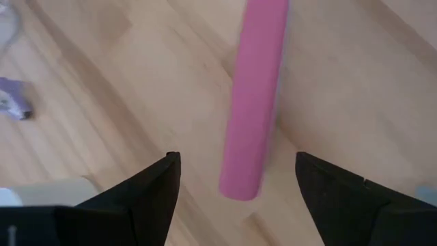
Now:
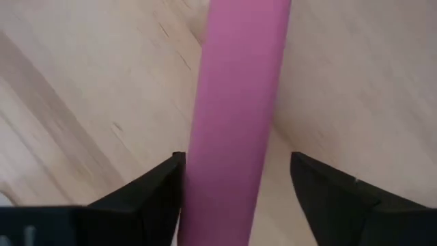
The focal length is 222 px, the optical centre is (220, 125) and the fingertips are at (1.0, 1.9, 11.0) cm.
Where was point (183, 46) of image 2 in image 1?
[218, 77]
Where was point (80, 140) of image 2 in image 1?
[144, 142]
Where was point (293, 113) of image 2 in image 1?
[297, 122]
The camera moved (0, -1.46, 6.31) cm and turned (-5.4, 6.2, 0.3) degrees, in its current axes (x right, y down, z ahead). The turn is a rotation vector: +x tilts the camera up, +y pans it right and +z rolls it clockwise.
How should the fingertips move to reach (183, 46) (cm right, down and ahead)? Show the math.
Same point in image 1: (218, 77)
Lens distortion: small, but the shift is too small to rely on once the turn is undone
Depth ≈ 15.6 cm
Right of the camera = (x − centre x) × depth / focal length = (183 − 220) × 15.6 / 222 = -2.6 cm
Down from the camera = (y − centre y) × depth / focal length = (46 − 125) × 15.6 / 222 = -5.6 cm
Offset = (right, down, depth) − fingertips = (-2.6, -5.6, 15.6) − (1.0, 1.9, 11.0) = (-3.6, -7.5, 4.6) cm
Between the fingers? no
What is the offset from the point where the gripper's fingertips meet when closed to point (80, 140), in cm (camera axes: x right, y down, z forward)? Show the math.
Same point in image 1: (144, 142)
Lens distortion: small
Without the rotation = (144, 142) rotated by (5.4, -6.2, -0.3) degrees = (116, 122)
Parallax in x = 116 − 80 = 36 px
Pixels from centre = 116 − 220 = -104 px
Depth = (focal length × move right − pixels from centre × move ahead) / parallax = (222 × 0 − (-104) × 6.31) / 36 = (0 − (-656.24)) / 36 = 656.24 / 36 = 18.2 cm
Right of the camera = (x − centre x) × depth / focal length = (80 − 220) × 18.2 / 222 = -11.5 cm
Down from the camera = (y − centre y) × depth / focal length = (140 − 125) × 18.2 / 222 = 1.2 cm
Offset = (right, down, depth) − fingertips = (-11.5, 1.2, 18.2) − (1.0, 1.9, 11.0) = (-12.5, -0.7, 7.2) cm
Between the fingers? no
